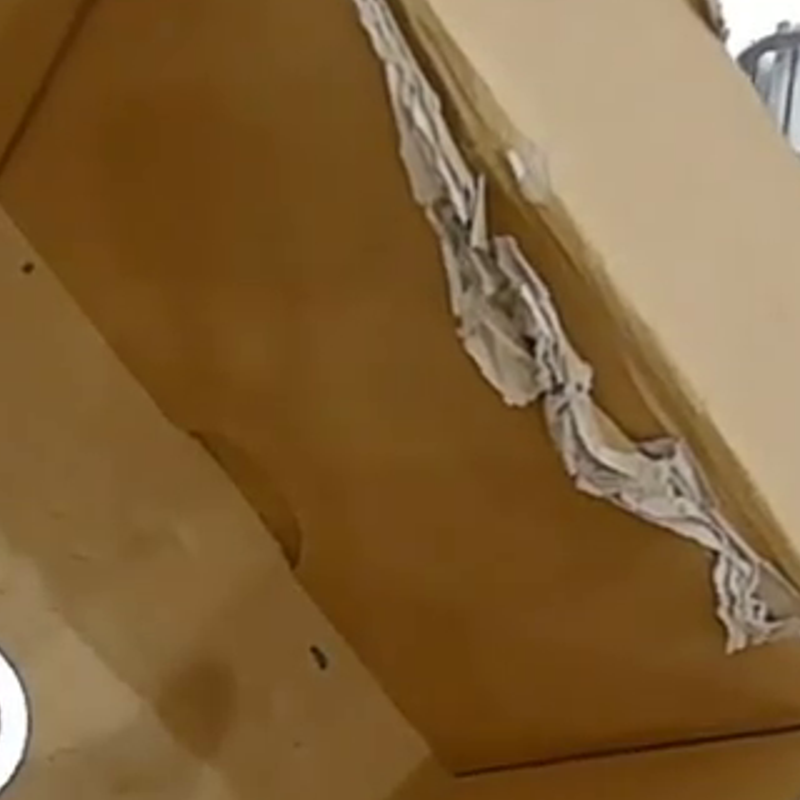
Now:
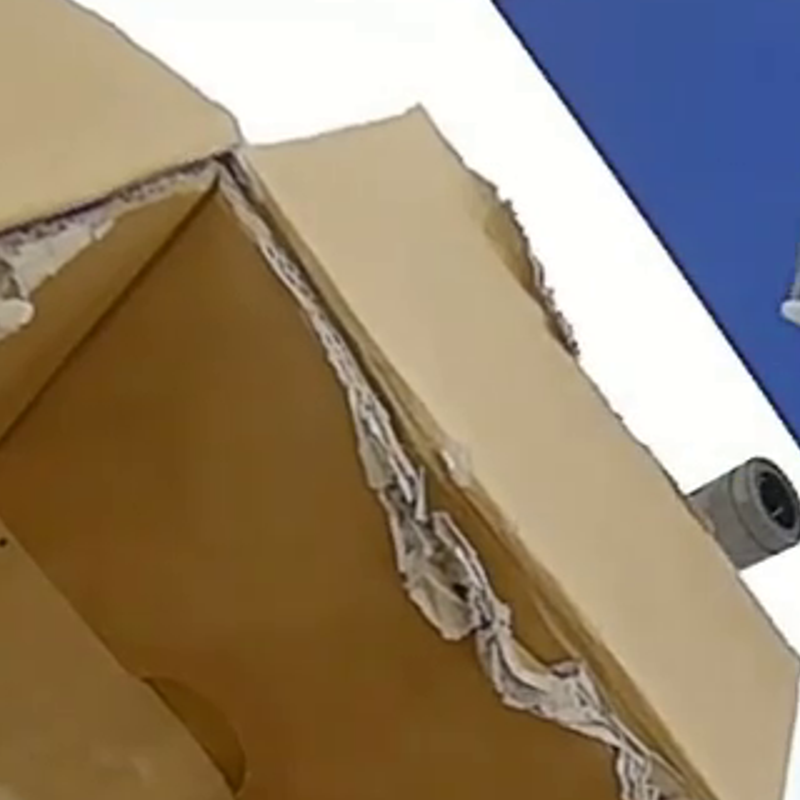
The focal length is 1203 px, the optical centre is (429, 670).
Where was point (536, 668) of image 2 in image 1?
[620, 446]
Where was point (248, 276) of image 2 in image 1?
out of view
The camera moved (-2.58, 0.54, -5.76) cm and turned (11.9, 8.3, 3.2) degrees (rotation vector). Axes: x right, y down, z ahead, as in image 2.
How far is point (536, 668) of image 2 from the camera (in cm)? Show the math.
Match in image 1: (620, 446)
Lens distortion: small
With the camera's turn undone = (620, 446) rotated by (-11.9, -8.3, -3.2) degrees = (436, 695)
Disparity in x = 436 - 536 = -100 px
Pixels from centre = 436 - 429 = 7 px
Depth = (focal length · move right - pixels from centre · move ahead) / disparity = (1203 · (-2.58) - 7 · (-5.76)) / (-100) = (-3103.74 - (-40.32)) / (-100) = -3063.42 / (-100) = 30.6 cm
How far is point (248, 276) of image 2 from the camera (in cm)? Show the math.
Match in image 1: out of view, so can't triangulate
Estimated depth ≈ 28.8 cm
